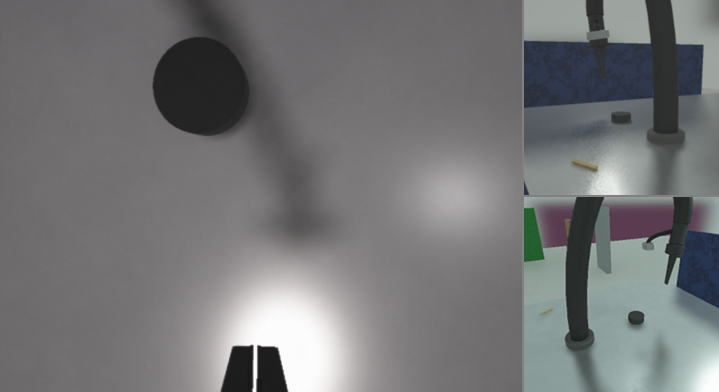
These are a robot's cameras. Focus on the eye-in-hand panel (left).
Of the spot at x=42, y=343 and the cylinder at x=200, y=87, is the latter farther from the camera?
no
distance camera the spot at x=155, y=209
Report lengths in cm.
Looks like 25.3 cm.
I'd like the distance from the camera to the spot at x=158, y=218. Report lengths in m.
I'd estimate 0.253 m.
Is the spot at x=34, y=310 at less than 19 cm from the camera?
no
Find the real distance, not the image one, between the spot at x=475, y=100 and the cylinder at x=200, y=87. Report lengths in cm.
It's about 17.3 cm.
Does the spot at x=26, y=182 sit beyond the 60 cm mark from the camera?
no
